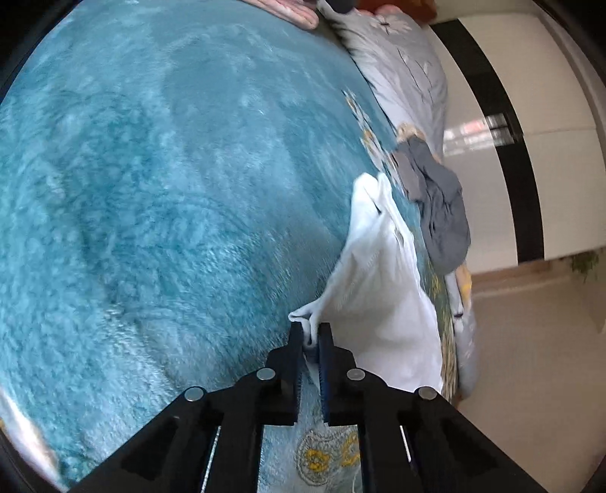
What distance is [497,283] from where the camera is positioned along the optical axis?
2.674 m

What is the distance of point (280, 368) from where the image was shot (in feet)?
0.275

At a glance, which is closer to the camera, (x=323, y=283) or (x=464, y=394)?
(x=323, y=283)

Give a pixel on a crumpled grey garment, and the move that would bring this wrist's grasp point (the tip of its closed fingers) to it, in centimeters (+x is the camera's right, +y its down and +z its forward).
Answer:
(444, 205), offset (35.2, -19.2, 37.6)

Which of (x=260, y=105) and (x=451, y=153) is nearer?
(x=260, y=105)

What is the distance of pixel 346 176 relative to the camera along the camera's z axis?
0.743 ft

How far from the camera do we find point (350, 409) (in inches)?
2.58

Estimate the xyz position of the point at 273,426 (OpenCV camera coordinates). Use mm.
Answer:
(-18, 88, 106)

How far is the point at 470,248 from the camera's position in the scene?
1577mm

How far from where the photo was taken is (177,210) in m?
0.090

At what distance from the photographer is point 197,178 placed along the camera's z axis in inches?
3.90

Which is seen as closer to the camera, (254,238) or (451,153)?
(254,238)

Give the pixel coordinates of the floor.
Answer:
[529,360]

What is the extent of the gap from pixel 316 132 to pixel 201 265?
17.3cm

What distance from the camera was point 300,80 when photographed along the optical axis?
0.203 metres

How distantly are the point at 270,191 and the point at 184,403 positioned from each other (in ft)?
0.392

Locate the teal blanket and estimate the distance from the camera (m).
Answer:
(152, 189), 0.081 m

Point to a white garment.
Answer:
[378, 285]

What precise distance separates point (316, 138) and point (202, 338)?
7.54 inches

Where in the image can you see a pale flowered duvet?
(402, 64)

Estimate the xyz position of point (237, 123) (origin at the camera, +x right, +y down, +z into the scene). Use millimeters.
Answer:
(-44, -91, 123)

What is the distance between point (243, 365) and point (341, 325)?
7.3 centimetres
